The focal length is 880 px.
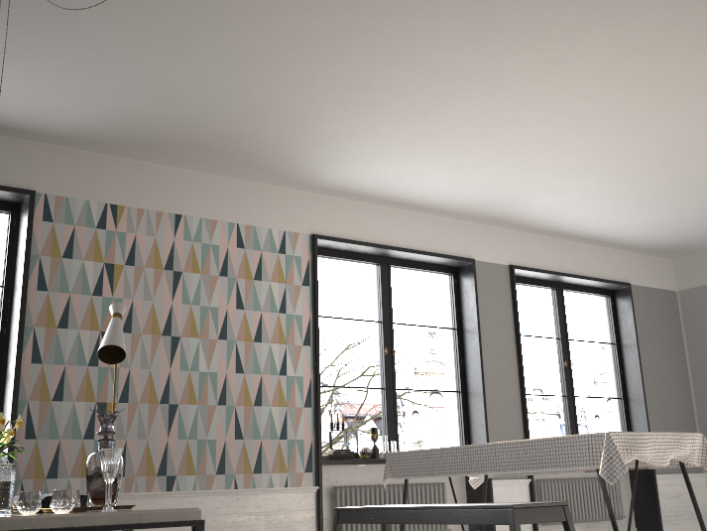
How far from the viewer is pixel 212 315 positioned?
674 centimetres

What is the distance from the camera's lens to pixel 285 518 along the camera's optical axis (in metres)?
6.71

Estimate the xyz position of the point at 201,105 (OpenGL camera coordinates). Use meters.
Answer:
(-1.00, 1.05, -5.74)

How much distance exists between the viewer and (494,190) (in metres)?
7.60

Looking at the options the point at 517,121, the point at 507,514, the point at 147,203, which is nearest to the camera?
the point at 507,514

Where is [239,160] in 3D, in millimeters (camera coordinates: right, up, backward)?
(-875, 808, -6715)

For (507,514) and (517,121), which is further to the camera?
(517,121)

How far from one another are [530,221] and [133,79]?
4.52 m

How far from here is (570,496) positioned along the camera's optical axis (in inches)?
343

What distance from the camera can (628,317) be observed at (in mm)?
9618

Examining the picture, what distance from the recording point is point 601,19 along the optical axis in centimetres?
480

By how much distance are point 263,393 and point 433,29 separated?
325 centimetres

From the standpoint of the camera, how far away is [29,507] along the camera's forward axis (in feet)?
11.2

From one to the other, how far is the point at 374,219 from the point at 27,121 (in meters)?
3.12

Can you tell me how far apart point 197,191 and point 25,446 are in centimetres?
225

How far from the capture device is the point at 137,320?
251 inches

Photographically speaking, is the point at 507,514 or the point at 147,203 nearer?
the point at 507,514

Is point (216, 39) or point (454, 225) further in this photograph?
point (454, 225)

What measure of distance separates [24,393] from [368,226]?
3.22 meters

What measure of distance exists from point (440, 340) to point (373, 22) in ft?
146

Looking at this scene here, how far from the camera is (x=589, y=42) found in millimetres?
5051

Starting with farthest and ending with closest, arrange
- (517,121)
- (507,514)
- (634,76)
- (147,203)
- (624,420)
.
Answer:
(624,420), (147,203), (517,121), (634,76), (507,514)

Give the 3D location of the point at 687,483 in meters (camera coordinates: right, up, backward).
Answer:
(1.86, -1.21, -4.93)
